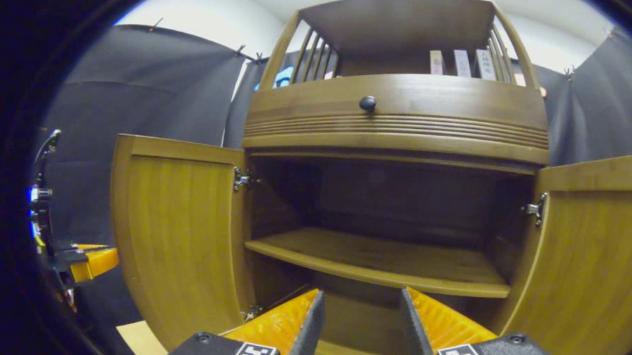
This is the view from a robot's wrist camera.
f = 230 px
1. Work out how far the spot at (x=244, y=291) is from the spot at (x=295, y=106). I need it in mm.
Roughly 469 millimeters.
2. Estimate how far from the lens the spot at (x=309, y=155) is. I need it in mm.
Roughly 391 millimeters.
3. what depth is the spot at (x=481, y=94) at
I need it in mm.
Roughly 250 millimeters.
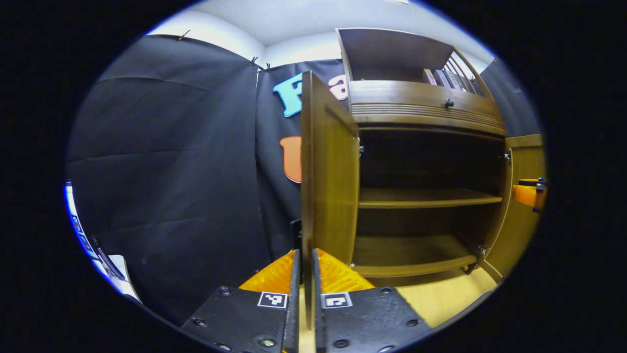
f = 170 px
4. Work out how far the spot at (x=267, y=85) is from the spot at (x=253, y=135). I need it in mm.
Roughly 355 millimeters.
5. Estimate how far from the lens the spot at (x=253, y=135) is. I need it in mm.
Roughly 792 millimeters.
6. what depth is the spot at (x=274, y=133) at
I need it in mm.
Roughly 797 millimeters.
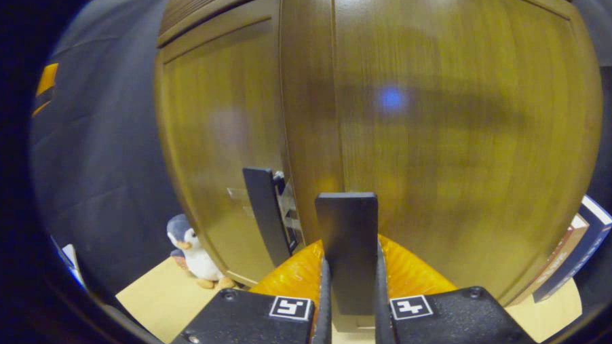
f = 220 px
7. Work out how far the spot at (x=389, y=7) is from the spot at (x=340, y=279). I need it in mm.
Roughly 217 millimeters.
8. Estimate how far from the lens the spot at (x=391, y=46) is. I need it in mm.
Roughly 121 millimeters.
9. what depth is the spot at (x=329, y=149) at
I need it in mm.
Roughly 171 millimeters.
